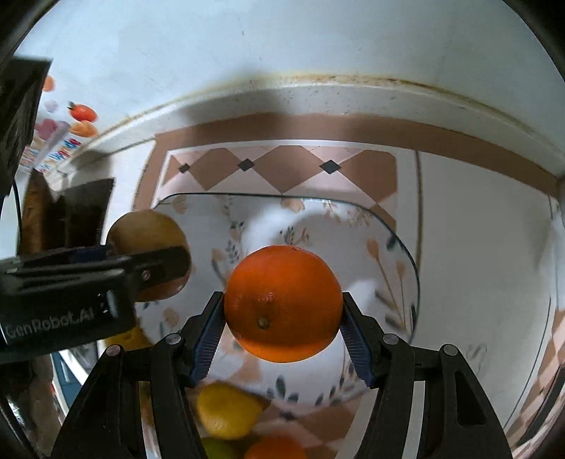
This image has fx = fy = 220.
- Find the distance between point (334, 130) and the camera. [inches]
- Roughly 7.2 in from the viewpoint.
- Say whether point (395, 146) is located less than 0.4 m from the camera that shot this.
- Yes.
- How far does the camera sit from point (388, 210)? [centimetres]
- 16.0 cm.
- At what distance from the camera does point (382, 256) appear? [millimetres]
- Point (382, 256) sits about 139 mm away.
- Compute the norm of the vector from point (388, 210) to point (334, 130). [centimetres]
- Straight line: 9.1 cm.
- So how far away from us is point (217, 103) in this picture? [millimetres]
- Its depth is about 191 mm.
